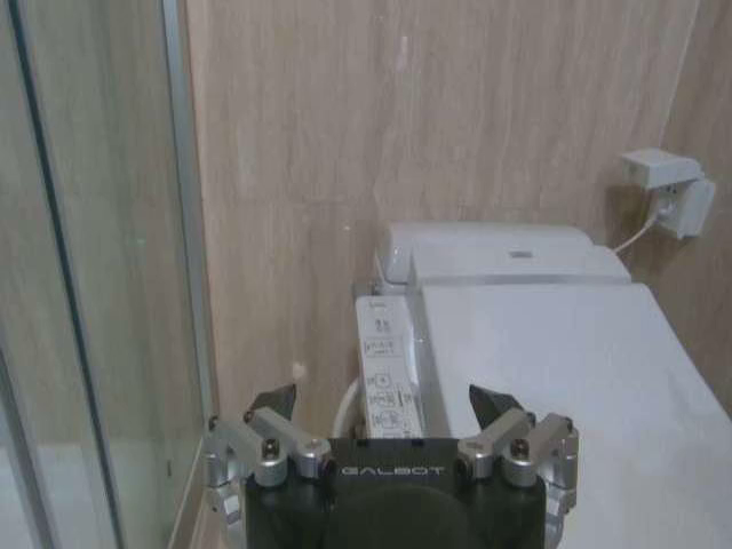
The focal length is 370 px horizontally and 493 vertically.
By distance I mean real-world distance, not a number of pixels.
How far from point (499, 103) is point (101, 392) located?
82.1 cm

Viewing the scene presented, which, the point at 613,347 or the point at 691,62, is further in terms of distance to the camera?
the point at 691,62

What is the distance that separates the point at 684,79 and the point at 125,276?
1.175 meters

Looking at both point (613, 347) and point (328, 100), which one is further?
point (328, 100)

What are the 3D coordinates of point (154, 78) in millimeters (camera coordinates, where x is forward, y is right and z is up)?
(660, -385, 271)

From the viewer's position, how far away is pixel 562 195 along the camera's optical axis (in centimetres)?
90.2

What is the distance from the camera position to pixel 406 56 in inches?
30.02

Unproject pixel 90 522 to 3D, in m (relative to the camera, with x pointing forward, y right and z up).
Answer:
(0.481, -0.363, -0.235)

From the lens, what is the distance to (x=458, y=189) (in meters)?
0.860

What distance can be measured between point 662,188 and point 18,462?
1.156m

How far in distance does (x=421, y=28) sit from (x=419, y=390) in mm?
545

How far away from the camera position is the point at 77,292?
429 mm

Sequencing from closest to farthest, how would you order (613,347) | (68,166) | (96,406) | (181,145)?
1. (68,166)
2. (96,406)
3. (613,347)
4. (181,145)

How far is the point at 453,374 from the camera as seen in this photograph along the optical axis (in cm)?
49.3

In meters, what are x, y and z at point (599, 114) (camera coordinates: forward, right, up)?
(0.858, 0.532, 0.288)

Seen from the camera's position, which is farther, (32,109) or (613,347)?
(613,347)

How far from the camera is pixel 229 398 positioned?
0.904 m

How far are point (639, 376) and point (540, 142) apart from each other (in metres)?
0.485

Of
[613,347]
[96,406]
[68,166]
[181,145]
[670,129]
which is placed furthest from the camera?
[670,129]

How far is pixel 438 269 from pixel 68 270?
0.493m

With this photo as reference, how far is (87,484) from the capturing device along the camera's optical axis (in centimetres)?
47.0

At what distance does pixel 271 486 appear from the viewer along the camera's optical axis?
5.28 inches

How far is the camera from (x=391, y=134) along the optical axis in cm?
80.3
